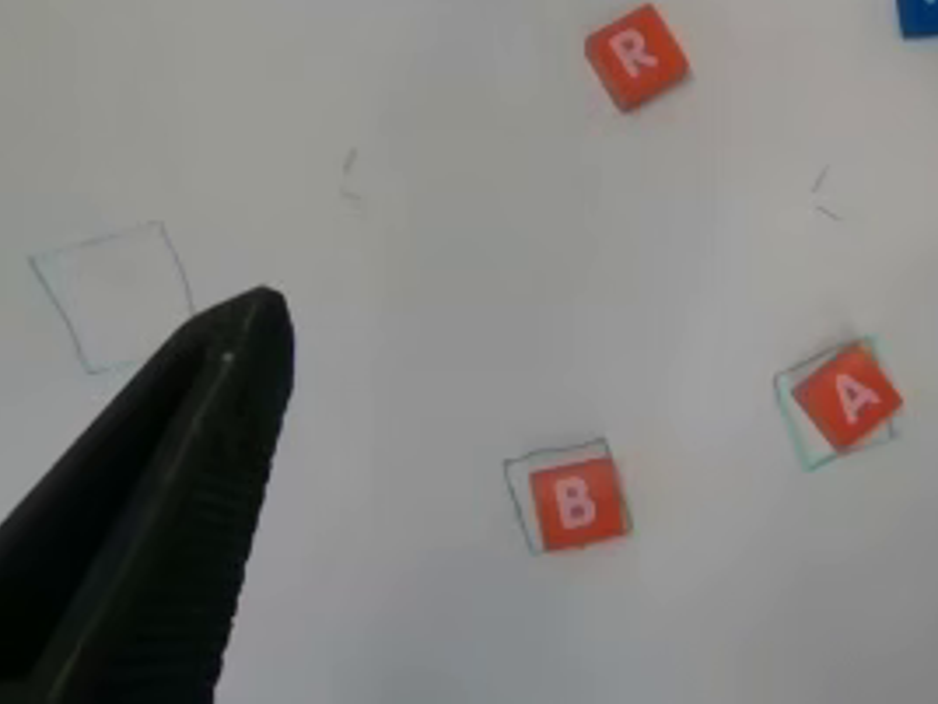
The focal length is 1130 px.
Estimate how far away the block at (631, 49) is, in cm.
44.4
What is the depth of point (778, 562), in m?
0.44
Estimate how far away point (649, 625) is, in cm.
42.9
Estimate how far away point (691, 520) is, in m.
0.43
